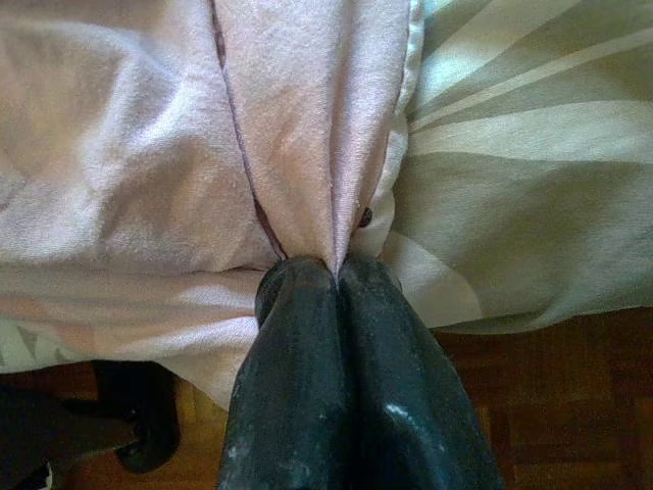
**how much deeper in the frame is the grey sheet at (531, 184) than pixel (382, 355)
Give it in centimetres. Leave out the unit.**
3.9

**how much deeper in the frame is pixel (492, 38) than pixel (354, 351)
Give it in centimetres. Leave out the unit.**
3.2

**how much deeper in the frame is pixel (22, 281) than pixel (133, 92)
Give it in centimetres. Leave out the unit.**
2.1

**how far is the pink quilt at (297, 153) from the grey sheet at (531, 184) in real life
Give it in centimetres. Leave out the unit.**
5.9

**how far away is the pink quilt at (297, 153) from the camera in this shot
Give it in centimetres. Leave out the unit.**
8.8

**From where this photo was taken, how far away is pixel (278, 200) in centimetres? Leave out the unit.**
9.2

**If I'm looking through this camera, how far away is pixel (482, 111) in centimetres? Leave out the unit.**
10.0

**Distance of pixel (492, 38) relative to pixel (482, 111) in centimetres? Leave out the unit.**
1.7

